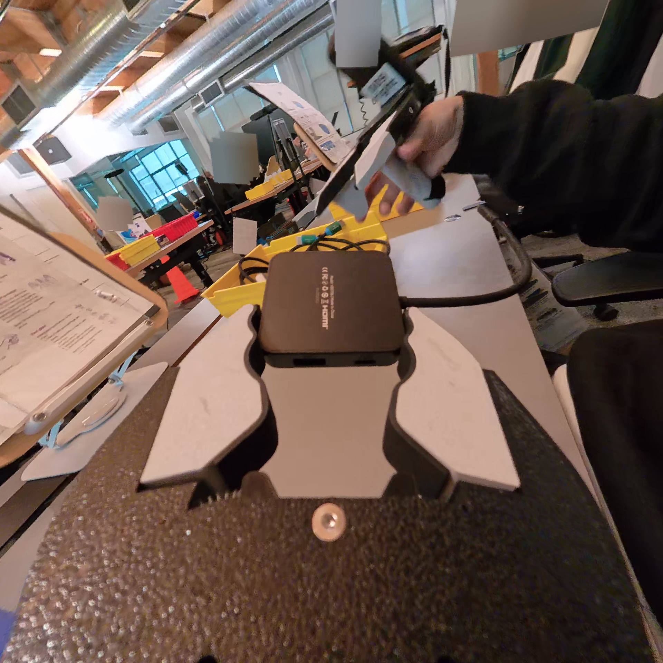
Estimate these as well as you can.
- So how far away from us is the yellow bin at pixel [251, 288] in this picture?
1) 203mm 2) 93mm 3) 445mm
- 3)
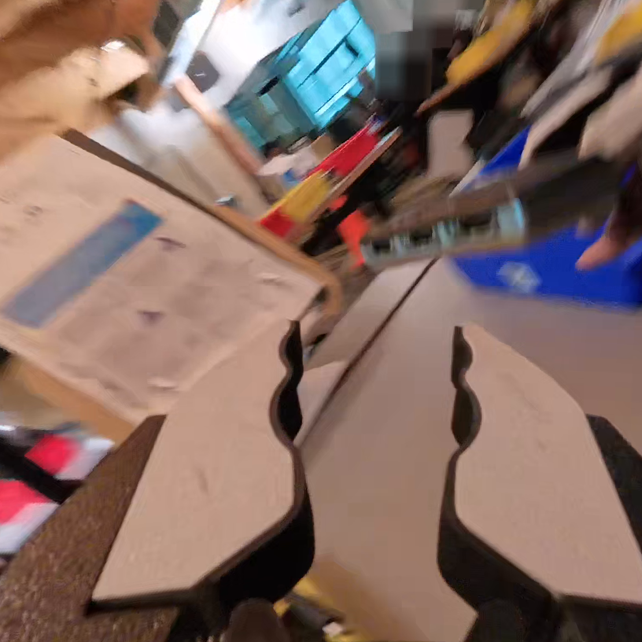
- So how far away from us is the blue bin at pixel [564, 273] in this picture?
1) 396mm 2) 1630mm 3) 803mm
- 1)
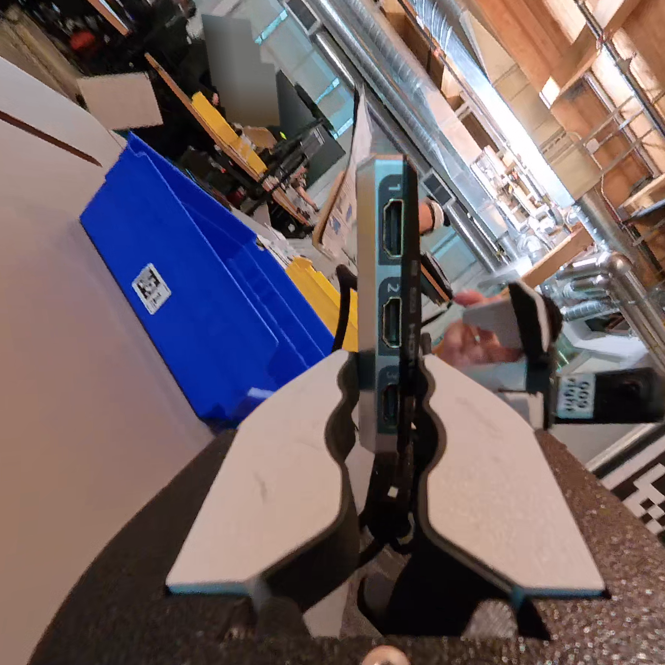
- So how far away from us is the grey HDMI switch at pixel [384, 274] in this picture?
1) 431mm 2) 122mm 3) 229mm
- 2)
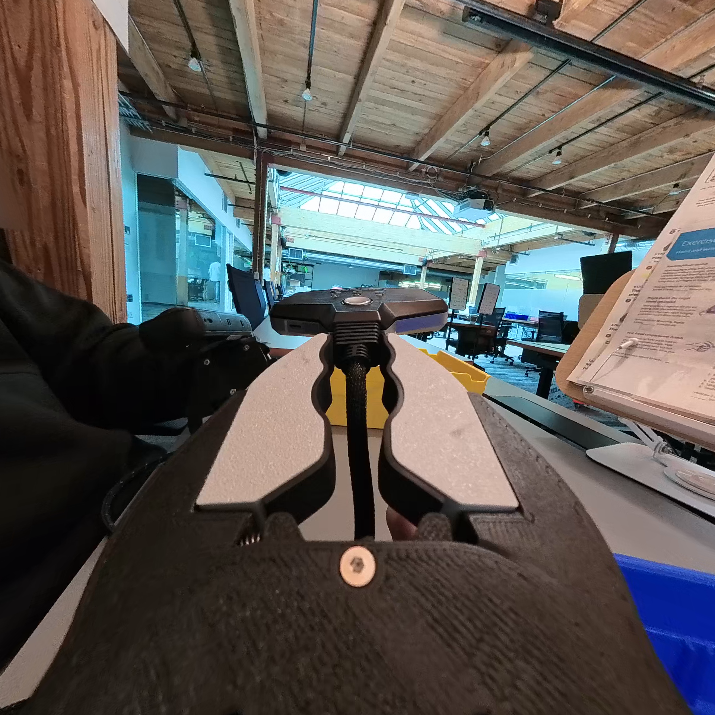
- So how far away from us is pixel [308, 317] in this picture?
1) 464mm 2) 269mm 3) 156mm
- 3)
